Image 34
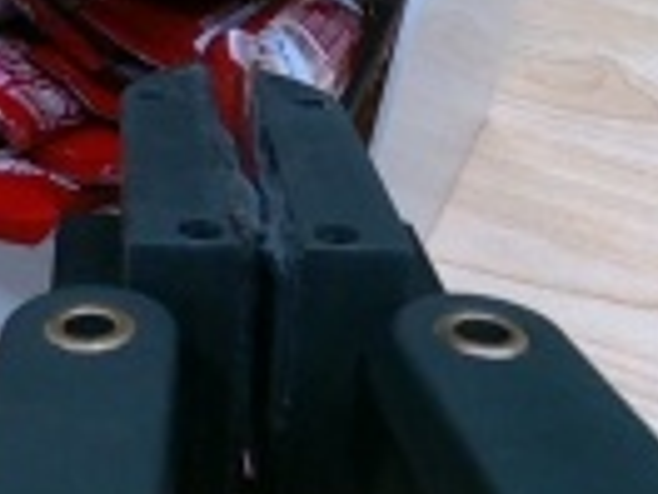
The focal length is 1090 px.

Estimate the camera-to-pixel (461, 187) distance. roughly 28.7 centimetres
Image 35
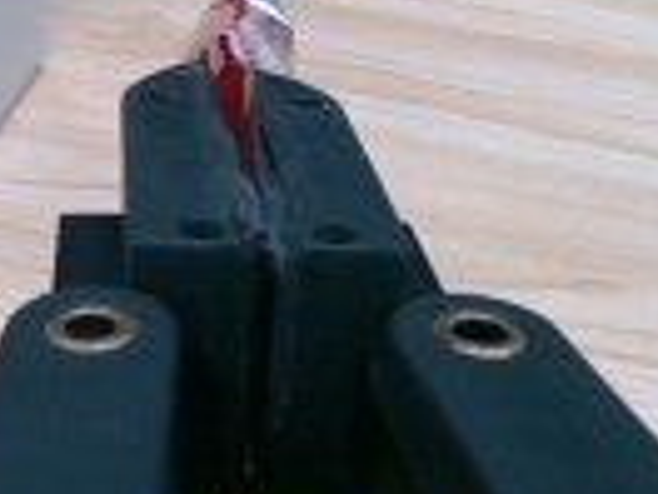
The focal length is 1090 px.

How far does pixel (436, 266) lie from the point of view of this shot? roughly 29.1 centimetres
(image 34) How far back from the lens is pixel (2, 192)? roughly 14.8 centimetres
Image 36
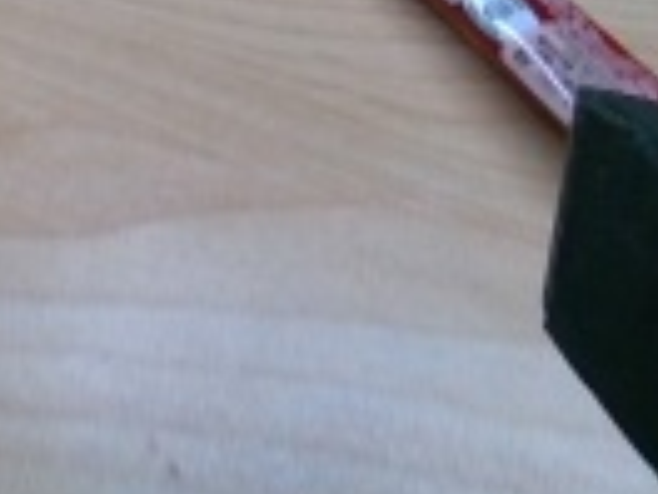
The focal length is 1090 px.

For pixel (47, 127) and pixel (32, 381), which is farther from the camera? pixel (47, 127)
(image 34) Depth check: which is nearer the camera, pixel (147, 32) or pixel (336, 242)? pixel (336, 242)
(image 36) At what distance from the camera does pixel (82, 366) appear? roughly 16.5 centimetres
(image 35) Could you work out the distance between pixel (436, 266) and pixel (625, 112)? roughly 9.2 centimetres
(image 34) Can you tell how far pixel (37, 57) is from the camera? roughly 16.2 centimetres
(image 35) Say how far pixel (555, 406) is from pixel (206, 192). roughly 3.2 centimetres
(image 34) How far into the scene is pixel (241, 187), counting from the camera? roughly 9.2 centimetres
